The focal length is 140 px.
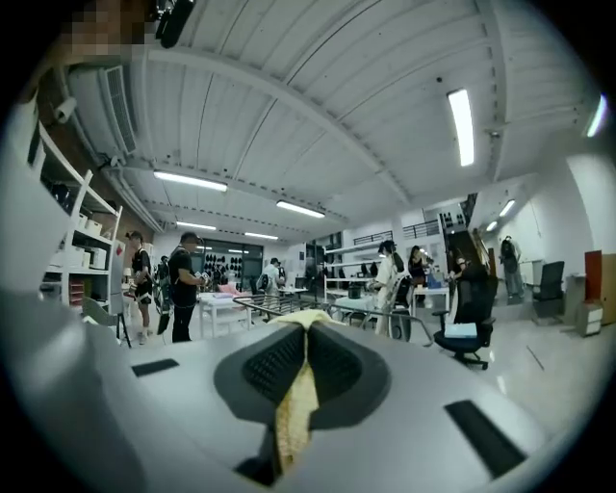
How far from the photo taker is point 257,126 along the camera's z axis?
55.39 inches

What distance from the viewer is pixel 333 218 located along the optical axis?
409.4 centimetres

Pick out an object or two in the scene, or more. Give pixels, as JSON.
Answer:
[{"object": "cloth", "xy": [296, 405]}]

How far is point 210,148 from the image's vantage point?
1.624 metres

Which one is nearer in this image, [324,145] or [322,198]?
[324,145]

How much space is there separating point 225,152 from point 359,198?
113.42 inches

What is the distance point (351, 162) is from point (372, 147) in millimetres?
422

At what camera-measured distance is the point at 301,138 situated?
1660mm

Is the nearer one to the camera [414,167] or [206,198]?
[414,167]

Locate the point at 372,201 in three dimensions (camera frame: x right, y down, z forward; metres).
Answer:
(1.549, -1.184, 3.376)

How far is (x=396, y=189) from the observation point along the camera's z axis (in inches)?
96.97

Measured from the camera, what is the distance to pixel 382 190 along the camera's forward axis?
284.6 cm

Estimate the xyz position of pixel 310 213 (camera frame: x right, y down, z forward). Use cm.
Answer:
(-1.9, -81.9, 327.0)

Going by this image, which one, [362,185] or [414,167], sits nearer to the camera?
[414,167]

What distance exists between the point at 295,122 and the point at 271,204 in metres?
2.285

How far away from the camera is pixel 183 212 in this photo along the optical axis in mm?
3283

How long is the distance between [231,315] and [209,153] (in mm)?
2436

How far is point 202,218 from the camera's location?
3736 millimetres
